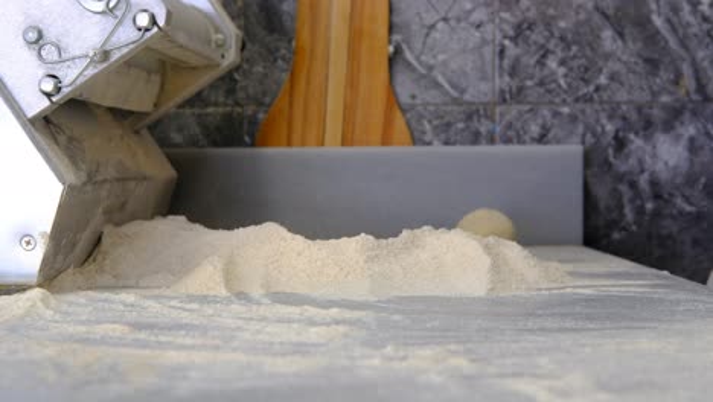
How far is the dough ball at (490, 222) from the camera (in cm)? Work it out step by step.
Endpoints: (457, 223), (516, 231)
Real span ≈ 12.0 cm
Span in the image = √((516 − 457)² + (231 − 223)²) = 60 px
Focal length ≈ 800 px
Depth = focal length × real span / span in the image = 800 × 12.0 / 60 = 160.0 cm
